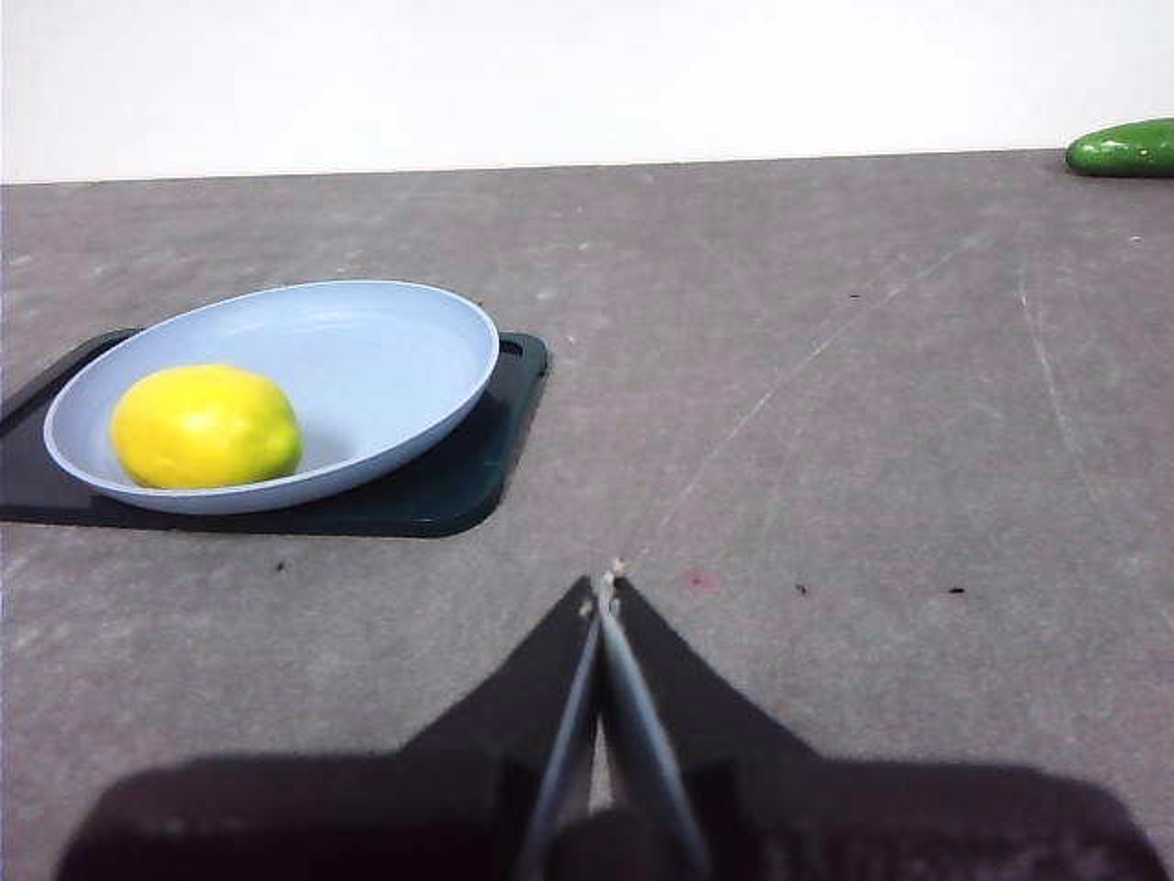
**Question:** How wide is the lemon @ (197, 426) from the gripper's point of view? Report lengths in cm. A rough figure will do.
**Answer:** 7

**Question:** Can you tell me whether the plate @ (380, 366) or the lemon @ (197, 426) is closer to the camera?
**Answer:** lemon

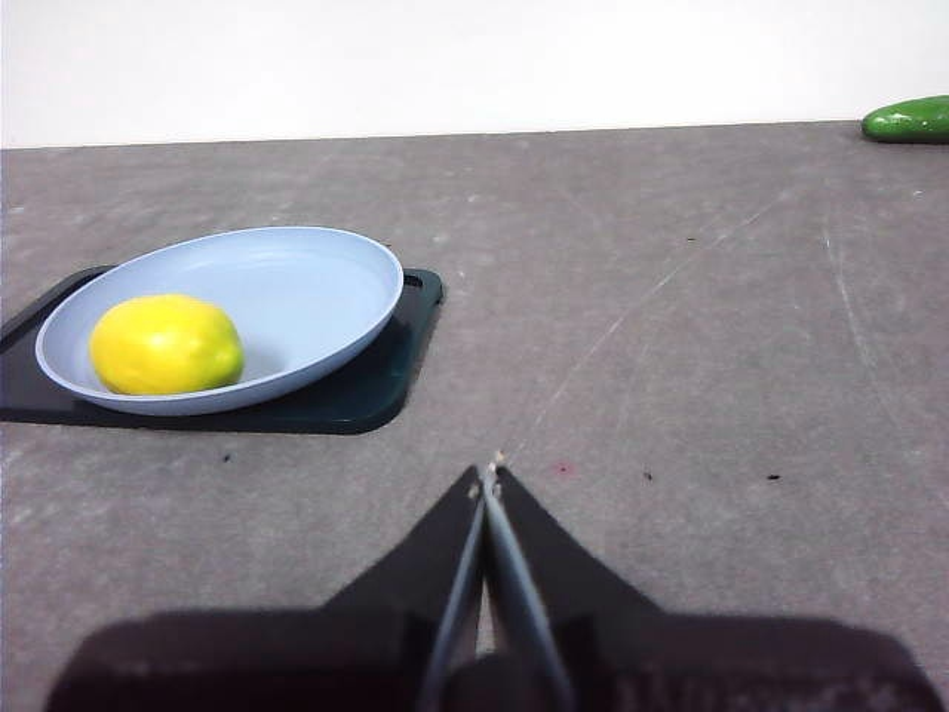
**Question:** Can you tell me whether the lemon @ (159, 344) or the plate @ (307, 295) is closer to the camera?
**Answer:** lemon

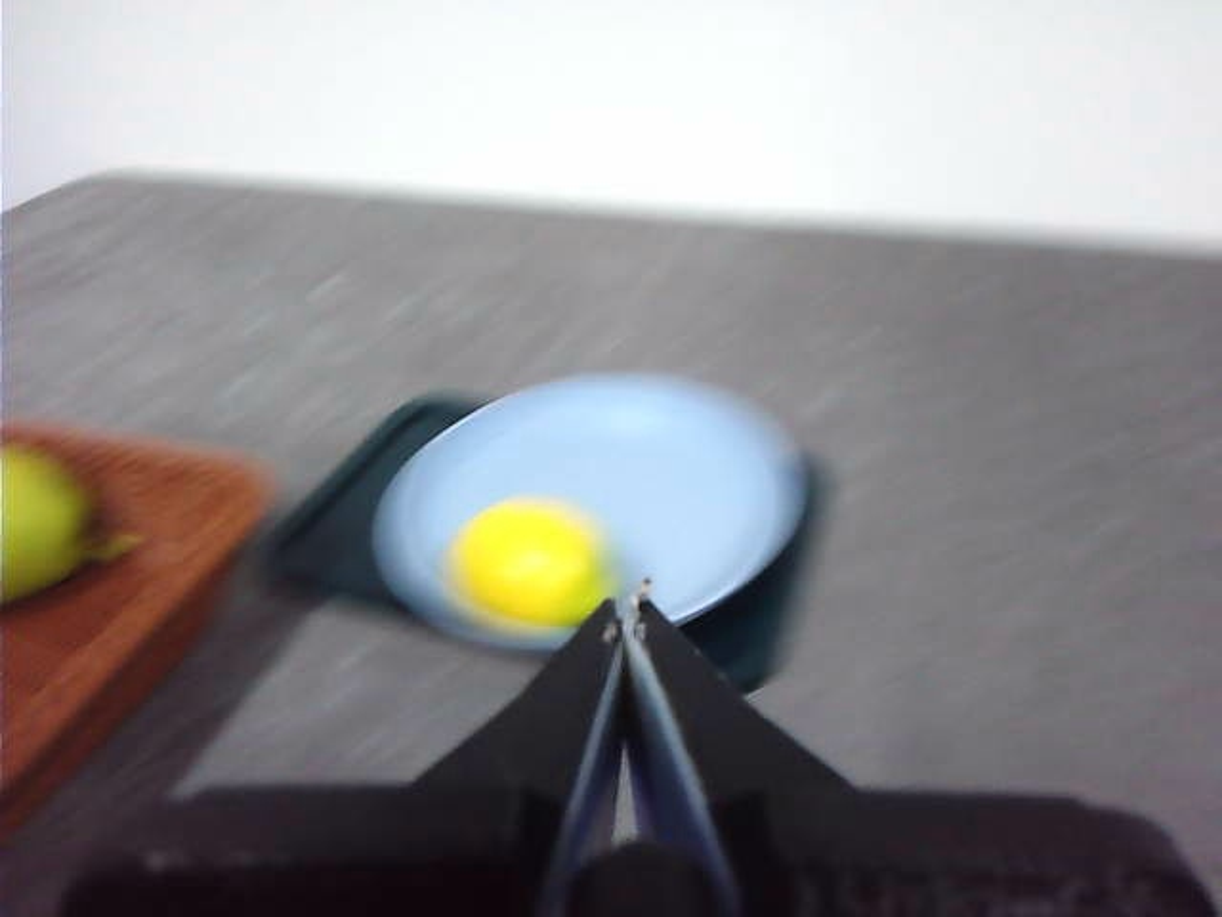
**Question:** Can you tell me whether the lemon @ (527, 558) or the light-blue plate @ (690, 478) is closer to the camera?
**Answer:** lemon

